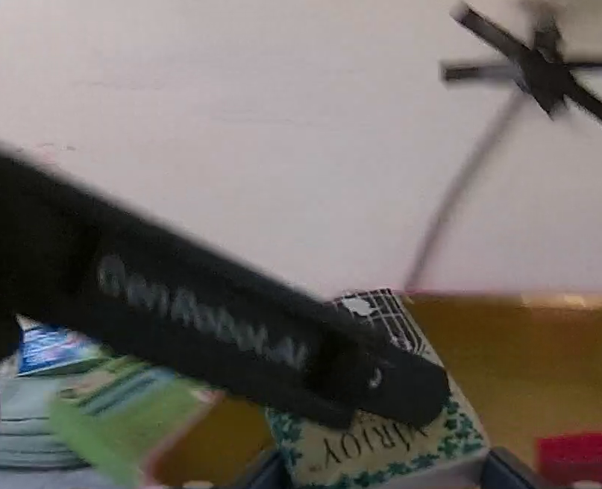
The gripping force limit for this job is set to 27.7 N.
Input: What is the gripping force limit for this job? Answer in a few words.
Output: 27.7 N
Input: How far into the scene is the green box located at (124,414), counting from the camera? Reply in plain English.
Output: Depth: 11.8 in.
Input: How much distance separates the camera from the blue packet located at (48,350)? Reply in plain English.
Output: Roughly 16.3 in.
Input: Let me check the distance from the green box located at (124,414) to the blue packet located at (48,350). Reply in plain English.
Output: Straight line: 6.1 in.
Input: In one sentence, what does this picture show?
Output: A black gripper arm reaches across a box with a green leafy pattern, with other colourful packages and a pale surface behind it.
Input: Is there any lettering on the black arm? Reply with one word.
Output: Yes
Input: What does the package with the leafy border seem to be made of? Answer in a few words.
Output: Cardboard or paper
